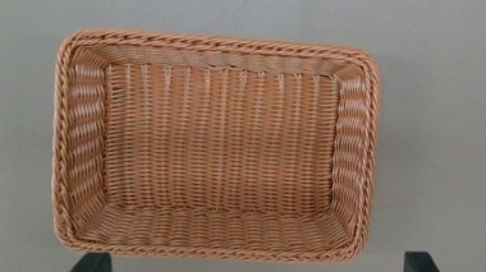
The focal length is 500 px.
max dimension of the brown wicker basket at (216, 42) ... 13.5 inches
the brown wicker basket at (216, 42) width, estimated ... 9.5 inches
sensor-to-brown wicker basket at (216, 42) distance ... 20.8 inches
